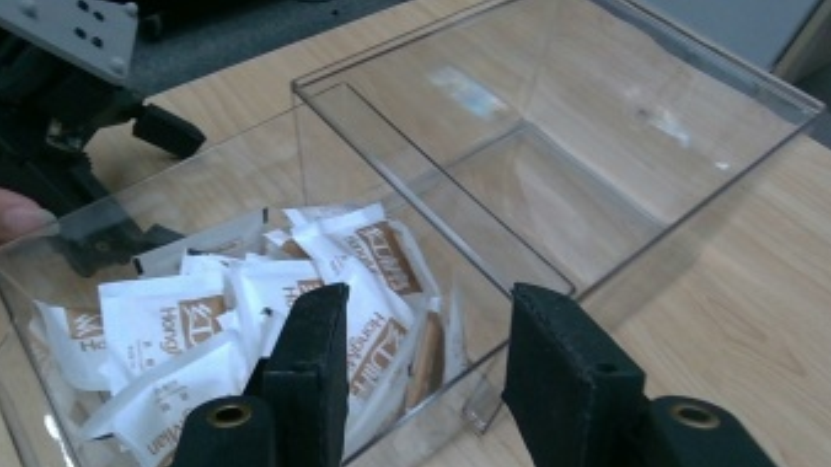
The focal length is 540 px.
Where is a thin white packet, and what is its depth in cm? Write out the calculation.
Pixel: (207, 372)
Opposite edges: (126, 443), (234, 335)
Size in pixels = √((234 - 126)² + (443 - 335)²) = 153 px
Physical size ≈ 5.1 cm
Depth = focal length × physical size / size in pixels = 540 × 5.1 / 153 = 18.0 cm
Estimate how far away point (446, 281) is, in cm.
23.8
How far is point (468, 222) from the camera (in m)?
0.208
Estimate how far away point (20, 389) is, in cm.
17.3
